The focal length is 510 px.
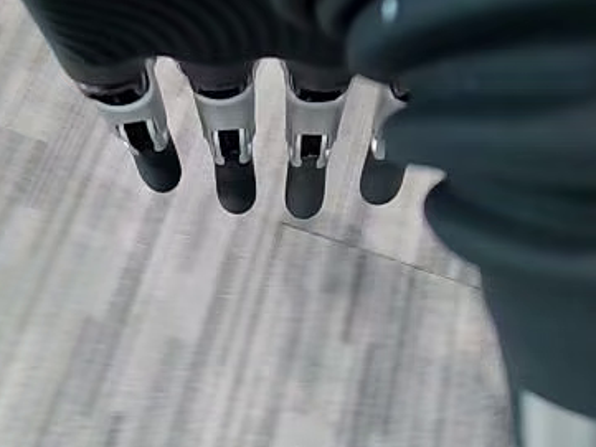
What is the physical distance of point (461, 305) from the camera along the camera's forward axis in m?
0.605

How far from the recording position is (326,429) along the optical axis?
0.527 meters

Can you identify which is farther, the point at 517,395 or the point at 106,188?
the point at 106,188

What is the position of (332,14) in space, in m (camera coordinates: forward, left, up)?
(0.069, -0.004, 0.027)

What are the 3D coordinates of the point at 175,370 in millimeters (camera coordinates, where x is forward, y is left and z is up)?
(584, 142, -171)

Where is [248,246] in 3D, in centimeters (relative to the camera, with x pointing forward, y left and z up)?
(59.7, 5.8, -2.8)

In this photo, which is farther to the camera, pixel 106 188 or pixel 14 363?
pixel 106 188

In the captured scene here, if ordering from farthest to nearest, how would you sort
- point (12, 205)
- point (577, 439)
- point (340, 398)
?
1. point (12, 205)
2. point (340, 398)
3. point (577, 439)

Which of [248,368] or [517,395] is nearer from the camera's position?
[517,395]

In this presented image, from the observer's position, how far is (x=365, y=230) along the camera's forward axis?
60.3cm

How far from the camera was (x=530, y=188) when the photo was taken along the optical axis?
61mm

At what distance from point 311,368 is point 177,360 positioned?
0.528 feet

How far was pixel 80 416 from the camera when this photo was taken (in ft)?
1.800

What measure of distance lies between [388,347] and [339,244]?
0.128 metres

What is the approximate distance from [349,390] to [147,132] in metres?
0.452

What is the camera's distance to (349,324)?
1.869 feet

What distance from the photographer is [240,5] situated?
81mm

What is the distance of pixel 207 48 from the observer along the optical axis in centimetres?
9.2

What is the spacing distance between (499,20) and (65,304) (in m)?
0.620

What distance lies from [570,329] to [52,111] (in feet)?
2.355

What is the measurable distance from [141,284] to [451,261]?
0.370 meters

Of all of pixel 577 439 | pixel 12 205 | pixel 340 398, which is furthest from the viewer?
pixel 12 205

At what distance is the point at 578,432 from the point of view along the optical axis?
72 millimetres
